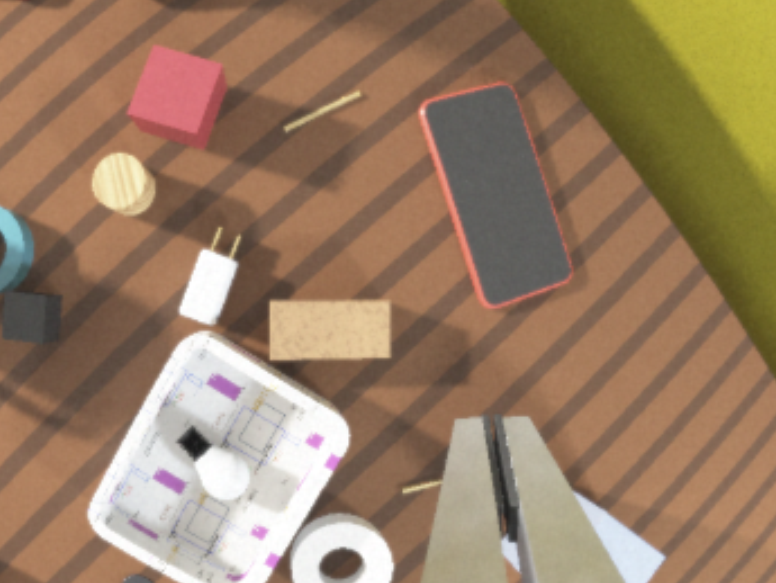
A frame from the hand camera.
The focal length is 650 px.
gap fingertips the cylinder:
31 cm
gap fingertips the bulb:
29 cm
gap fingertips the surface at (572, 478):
36 cm
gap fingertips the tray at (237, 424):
31 cm
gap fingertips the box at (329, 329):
27 cm
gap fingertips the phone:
32 cm
